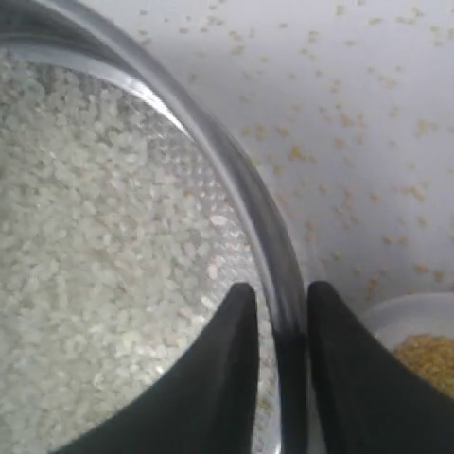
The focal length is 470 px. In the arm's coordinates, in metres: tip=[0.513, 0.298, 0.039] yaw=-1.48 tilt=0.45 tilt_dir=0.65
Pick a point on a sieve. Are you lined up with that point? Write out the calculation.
Sieve: pixel (51, 35)
Spot straight below the gripper: (284, 315)
Error right in the picture: about -0.073 m
Error up in the picture: about 0.084 m
Picture right, in the arm's axes = (cos(yaw), sin(yaw)) = (cos(-1.48), sin(-1.48)) = (0.091, -0.996)
Picture up, in the arm's axes = (-sin(yaw), cos(yaw)) = (0.996, 0.091)
Move = error right * picture right + error up * picture up = -0.073 * (0.091, -0.996) + 0.084 * (0.996, 0.091) = (0.077, 0.080) m
Target = tip + move = (0.513, 0.298) + (0.077, 0.080) = (0.590, 0.378) m
Length of the move = sqrt(0.077^2 + 0.080^2) = 0.111 m
Lined up (within 0.02 m)? 0.111 >= 0.02, so no
